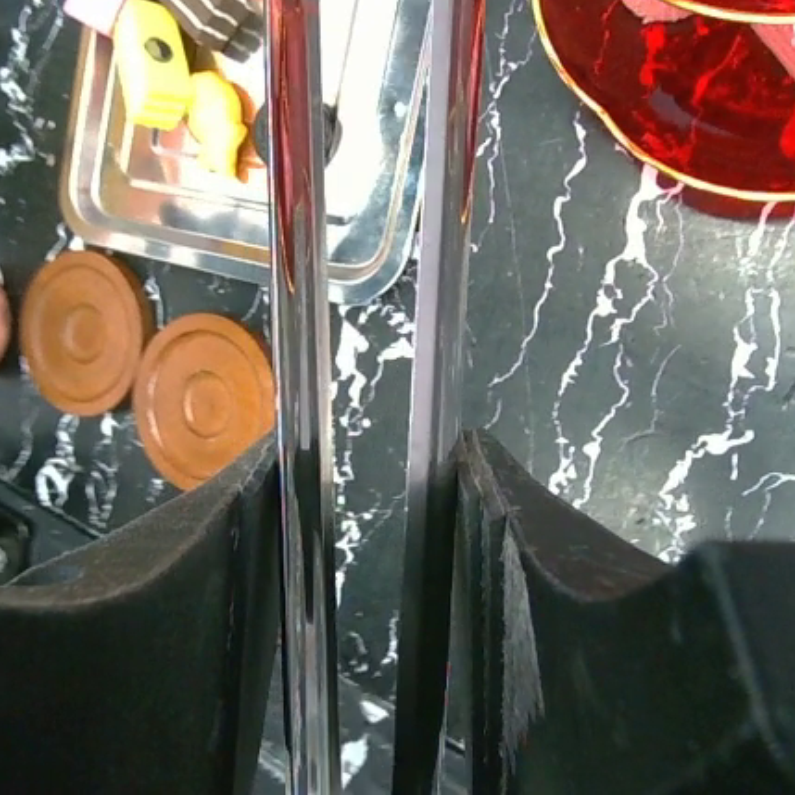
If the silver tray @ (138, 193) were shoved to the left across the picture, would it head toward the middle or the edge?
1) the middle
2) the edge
2)
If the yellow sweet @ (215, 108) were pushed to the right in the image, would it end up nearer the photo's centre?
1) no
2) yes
2)
